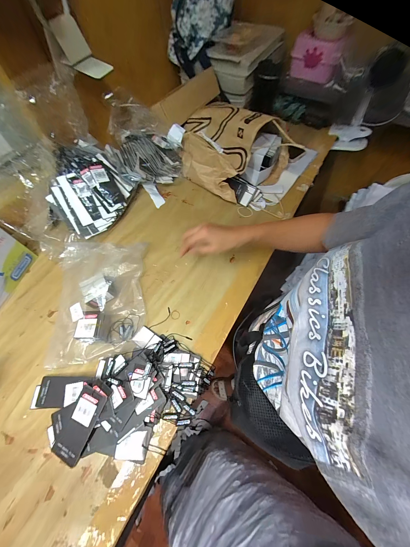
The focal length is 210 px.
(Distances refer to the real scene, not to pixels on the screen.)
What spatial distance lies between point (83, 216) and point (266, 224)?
0.431 metres

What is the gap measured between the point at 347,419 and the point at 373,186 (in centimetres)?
89.3

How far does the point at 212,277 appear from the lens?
495 mm

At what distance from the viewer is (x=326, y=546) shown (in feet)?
1.236

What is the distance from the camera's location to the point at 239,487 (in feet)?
1.969

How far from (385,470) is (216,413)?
3.743ft

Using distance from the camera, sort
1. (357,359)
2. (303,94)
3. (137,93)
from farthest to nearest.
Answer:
(137,93) → (303,94) → (357,359)

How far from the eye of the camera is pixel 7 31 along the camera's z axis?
46.6 cm

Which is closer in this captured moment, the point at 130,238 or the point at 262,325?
the point at 262,325

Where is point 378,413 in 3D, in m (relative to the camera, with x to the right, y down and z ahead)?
(0.134, 0.108, 0.162)

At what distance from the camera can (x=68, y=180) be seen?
493 mm

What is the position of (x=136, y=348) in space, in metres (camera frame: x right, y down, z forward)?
(-0.133, 0.146, 0.407)

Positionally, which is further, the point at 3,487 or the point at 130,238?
the point at 130,238

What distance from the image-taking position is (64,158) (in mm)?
499

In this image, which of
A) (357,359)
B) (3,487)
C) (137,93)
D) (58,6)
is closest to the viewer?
(357,359)

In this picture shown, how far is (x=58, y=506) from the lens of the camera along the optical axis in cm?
31.4

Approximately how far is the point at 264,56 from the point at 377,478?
1.057 m

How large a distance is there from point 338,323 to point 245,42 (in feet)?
2.814

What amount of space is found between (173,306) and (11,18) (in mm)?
689

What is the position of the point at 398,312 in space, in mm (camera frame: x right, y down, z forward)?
(157, 32, 170)

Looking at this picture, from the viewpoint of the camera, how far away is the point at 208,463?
2.611ft

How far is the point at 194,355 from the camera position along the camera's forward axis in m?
0.402

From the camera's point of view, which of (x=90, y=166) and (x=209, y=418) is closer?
(x=90, y=166)
